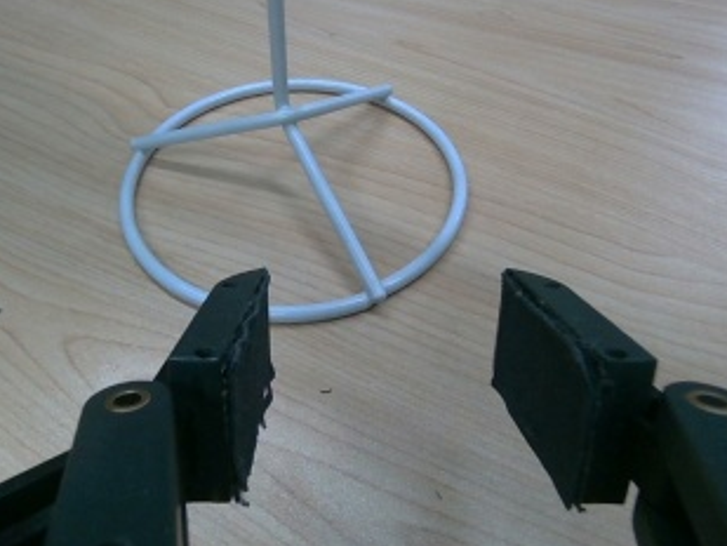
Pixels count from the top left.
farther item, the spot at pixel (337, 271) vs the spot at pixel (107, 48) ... the spot at pixel (107, 48)
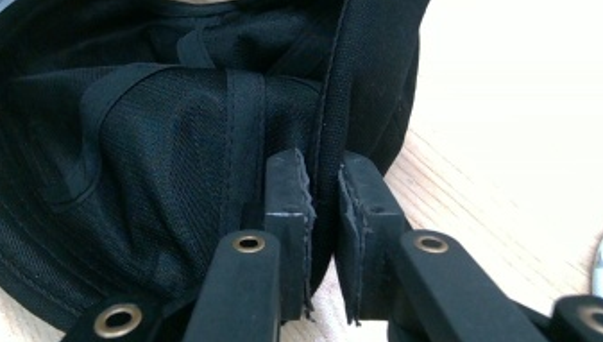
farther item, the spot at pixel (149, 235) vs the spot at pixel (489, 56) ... the spot at pixel (489, 56)
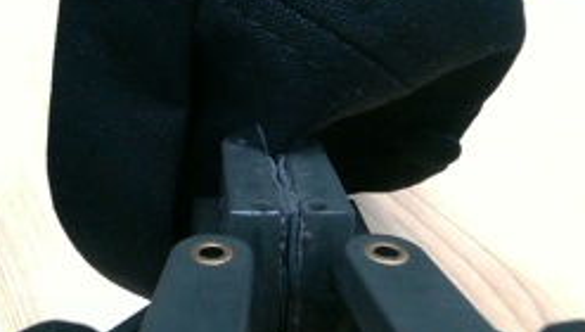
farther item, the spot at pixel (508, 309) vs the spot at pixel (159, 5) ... the spot at pixel (508, 309)
